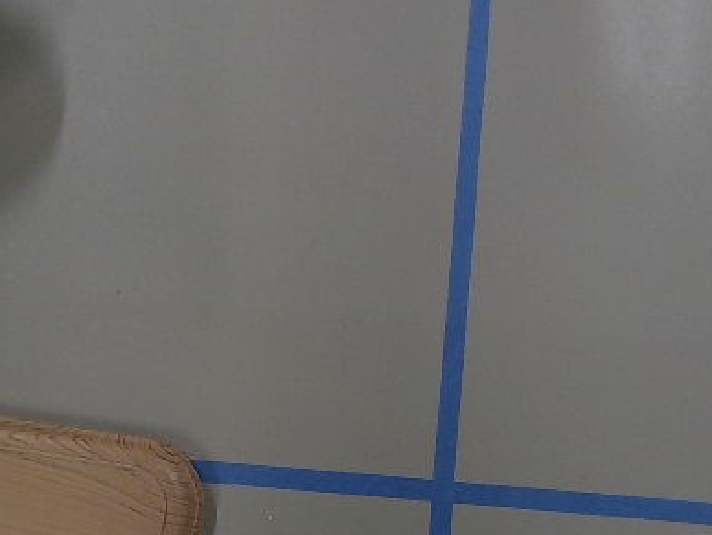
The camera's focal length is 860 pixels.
Query: Estimate how far from the lens the spot at column 558, row 54 is. Use centimeters.
Result: 43.1
Query: How far from the camera would you say the spot at column 74, row 214 is in centimeters?
Result: 43.2
Query: Using depth, how far is the spot at column 558, row 54 from the spot at column 74, row 214 in centimeters?
Result: 25.2
Query: How far do you reckon the spot at column 144, row 438 is from the spot at column 8, row 302 in centimeters?
Result: 9.7
Query: Looking at this photo, what's the depth of the spot at column 484, row 526 in centimeters?
Result: 38.0
Query: I'd like the distance from the camera to the spot at column 144, row 438. Use centimeters.
Result: 39.7
Query: Distance from camera to the spot at column 348, row 249: does it exceed 30 cm?
Result: yes
